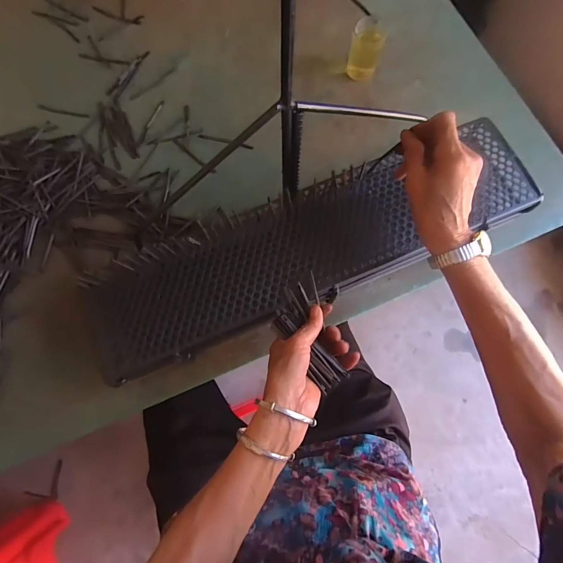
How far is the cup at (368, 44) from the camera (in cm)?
56.7
